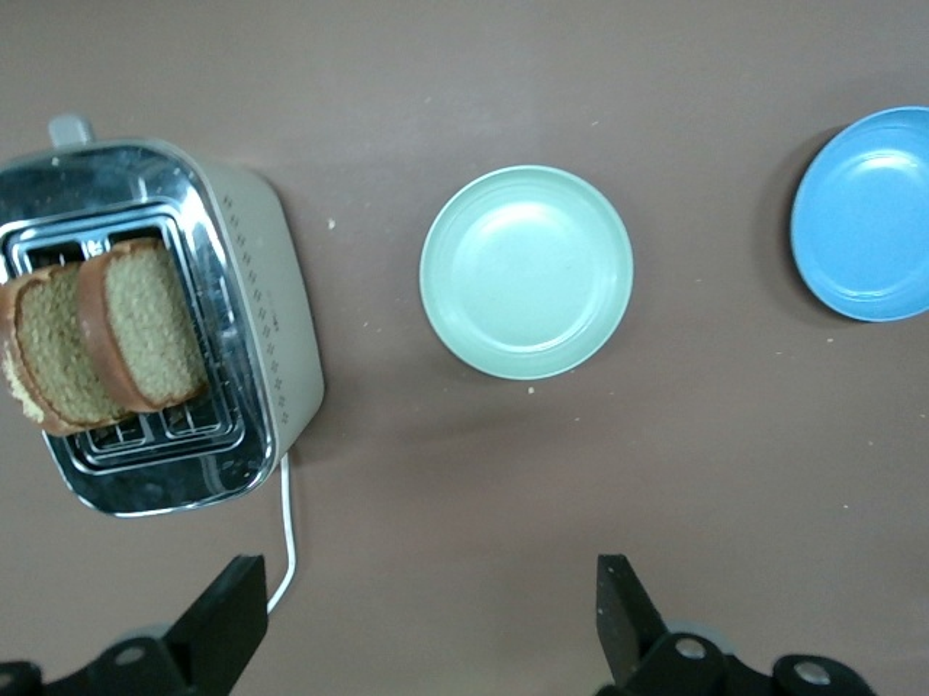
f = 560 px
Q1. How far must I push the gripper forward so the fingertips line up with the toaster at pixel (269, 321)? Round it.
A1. 26 cm

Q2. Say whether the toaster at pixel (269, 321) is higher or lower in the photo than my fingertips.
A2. higher

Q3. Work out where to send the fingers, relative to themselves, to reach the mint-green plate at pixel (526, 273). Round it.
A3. 6 cm to the right; 11 cm up; 39 cm forward

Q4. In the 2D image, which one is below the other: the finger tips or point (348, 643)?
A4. point (348, 643)

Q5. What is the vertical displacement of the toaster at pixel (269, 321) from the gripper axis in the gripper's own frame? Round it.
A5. 6 cm up

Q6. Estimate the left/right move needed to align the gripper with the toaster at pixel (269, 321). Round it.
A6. 14 cm to the left

